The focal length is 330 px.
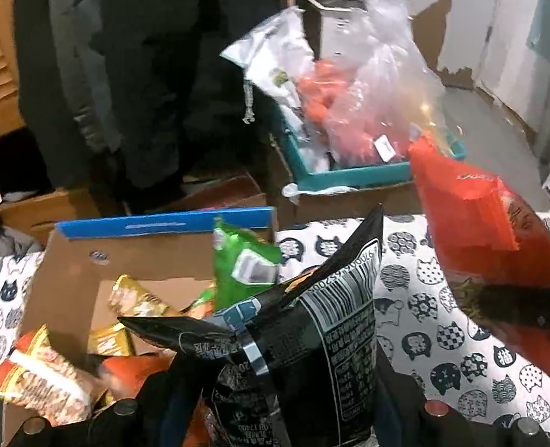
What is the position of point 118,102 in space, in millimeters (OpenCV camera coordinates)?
(-245, -197, 456)

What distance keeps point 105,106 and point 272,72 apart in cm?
28.2

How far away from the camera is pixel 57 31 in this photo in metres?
0.367

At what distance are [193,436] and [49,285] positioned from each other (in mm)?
204

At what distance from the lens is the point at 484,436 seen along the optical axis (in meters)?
0.058

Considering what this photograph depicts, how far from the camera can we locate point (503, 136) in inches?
51.98

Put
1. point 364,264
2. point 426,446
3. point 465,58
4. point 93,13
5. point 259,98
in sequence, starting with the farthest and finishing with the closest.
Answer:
point 465,58 → point 259,98 → point 93,13 → point 364,264 → point 426,446

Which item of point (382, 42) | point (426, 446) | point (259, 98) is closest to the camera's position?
point (426, 446)

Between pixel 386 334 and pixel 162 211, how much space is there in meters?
0.623

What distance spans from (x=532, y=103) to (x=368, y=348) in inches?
75.11

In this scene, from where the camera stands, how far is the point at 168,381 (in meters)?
0.083

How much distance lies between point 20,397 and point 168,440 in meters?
0.210

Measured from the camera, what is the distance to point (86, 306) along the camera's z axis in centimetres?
32.8

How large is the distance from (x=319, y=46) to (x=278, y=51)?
0.545 ft

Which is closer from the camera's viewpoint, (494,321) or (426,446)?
(426,446)

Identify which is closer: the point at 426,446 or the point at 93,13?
the point at 426,446

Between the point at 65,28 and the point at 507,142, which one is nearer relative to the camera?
the point at 65,28

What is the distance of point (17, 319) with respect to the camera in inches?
13.07

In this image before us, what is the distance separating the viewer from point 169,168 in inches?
22.62

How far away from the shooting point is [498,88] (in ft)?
4.826

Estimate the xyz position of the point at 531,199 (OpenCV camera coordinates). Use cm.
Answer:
(102.5, -12.7, 103.2)

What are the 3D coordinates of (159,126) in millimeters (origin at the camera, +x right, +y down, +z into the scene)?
(-191, -164, 513)

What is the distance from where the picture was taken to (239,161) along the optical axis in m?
0.810
